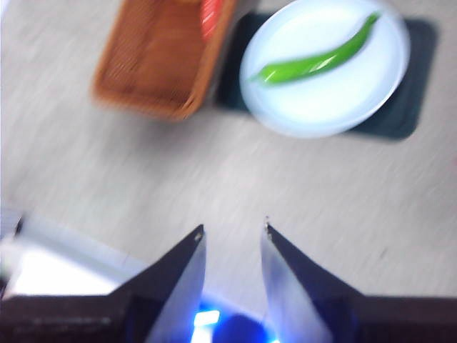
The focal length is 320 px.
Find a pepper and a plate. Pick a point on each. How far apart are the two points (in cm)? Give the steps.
Pepper: at (317, 60), depth ≈ 40.7 cm
Plate: at (321, 104), depth ≈ 42.1 cm
Gap across the image ≈ 5.4 cm
Depth gap = 42.1 − 40.7 = 1.4 cm
Straight-line distance = √(gap across the image² + depth gap²) = √(5.4² + 1.4²) = 5.6 cm
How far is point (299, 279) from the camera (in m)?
0.086
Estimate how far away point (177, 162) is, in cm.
48.5
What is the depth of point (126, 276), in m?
0.474
